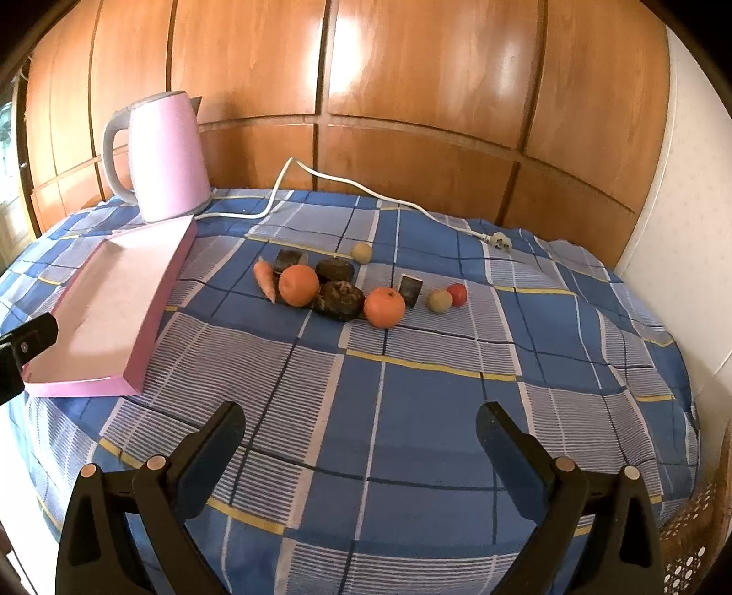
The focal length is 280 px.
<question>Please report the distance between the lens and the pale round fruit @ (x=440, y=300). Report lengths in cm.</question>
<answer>Its depth is about 28.6 cm.</answer>
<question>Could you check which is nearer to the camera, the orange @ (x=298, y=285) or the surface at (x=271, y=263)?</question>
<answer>That would be the orange @ (x=298, y=285).</answer>
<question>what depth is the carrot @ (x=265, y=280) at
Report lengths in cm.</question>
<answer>Roughly 28.6 cm from the viewpoint.</answer>
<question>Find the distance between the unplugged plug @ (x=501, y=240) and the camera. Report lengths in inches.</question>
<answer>It's about 16.2 in away.</answer>
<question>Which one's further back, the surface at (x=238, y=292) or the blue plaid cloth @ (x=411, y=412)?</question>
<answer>The more distant is the surface at (x=238, y=292).</answer>
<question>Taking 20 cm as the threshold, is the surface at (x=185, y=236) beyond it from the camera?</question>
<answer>yes</answer>
